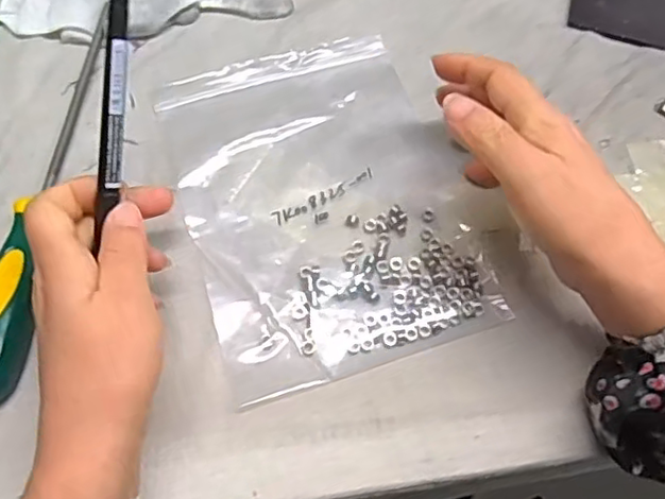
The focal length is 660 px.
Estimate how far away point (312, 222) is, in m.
0.373
